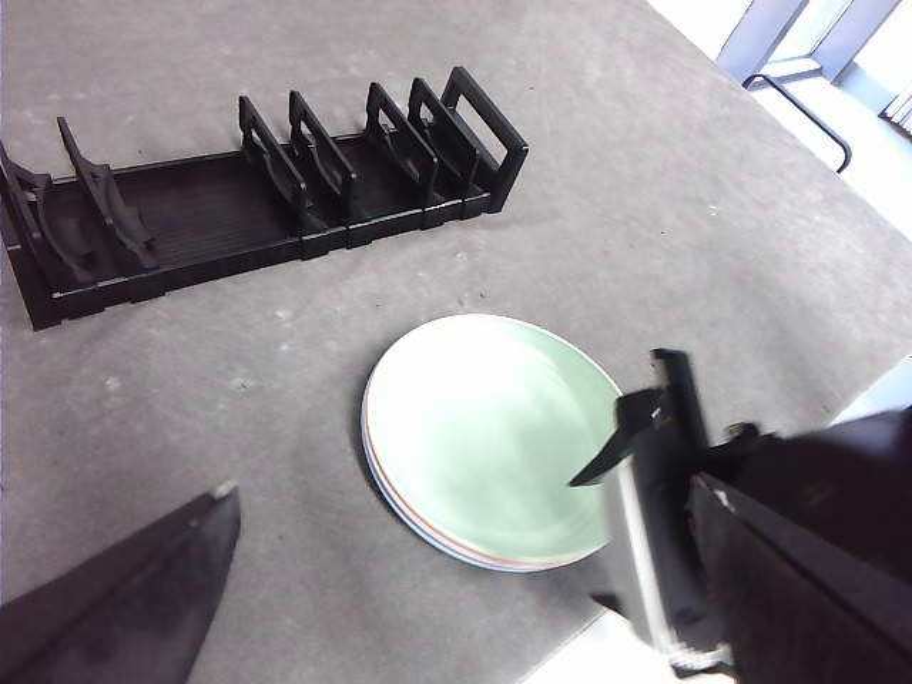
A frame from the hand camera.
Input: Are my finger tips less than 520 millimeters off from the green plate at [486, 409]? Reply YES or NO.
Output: YES
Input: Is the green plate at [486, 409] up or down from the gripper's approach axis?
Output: down
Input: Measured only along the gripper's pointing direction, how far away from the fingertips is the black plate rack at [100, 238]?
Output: 357 millimeters
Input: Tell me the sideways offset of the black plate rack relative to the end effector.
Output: left: 263 millimeters
